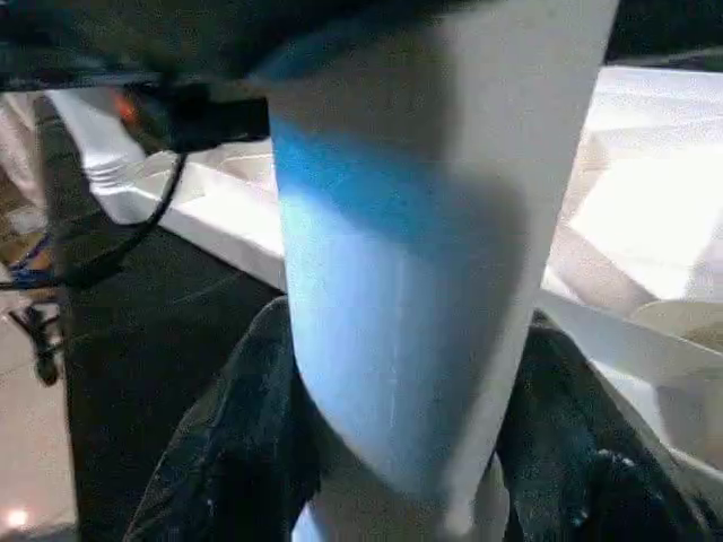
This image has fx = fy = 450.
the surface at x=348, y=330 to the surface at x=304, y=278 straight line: 10 mm
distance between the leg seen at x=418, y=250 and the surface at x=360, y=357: 20 mm
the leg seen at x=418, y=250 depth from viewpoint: 57 mm
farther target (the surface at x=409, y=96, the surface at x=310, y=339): the surface at x=310, y=339
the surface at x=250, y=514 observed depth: 65 mm
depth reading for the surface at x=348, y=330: 66 mm
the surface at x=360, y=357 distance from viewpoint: 68 mm
